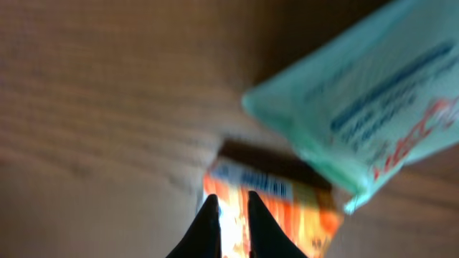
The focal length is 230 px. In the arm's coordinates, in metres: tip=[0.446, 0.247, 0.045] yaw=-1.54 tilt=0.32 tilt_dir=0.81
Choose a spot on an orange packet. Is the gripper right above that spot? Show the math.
Orange packet: at (287, 193)
Where the gripper would land: (241, 180)
Error right in the image ~ 0.025 m
Error up in the image ~ -0.004 m
Image right, in the arm's axes = (cos(yaw), sin(yaw)) = (cos(-1.54), sin(-1.54)) = (0.031, -1.000)
Image up, in the arm's axes = (-sin(yaw), cos(yaw)) = (1.000, 0.031)
Move = error right * image right + error up * image up = 0.025 * (0.031, -1.000) + (-0.004) * (1.000, 0.031) = (-0.003, -0.025) m
Target = tip + move = (0.446, 0.247) + (-0.003, -0.025) = (0.443, 0.222) m
Distance to move = sqrt((-0.003)**2 + (-0.025)**2) = 0.025 m
Lined up (within 0.02 m)? 0.025 >= 0.02, so no
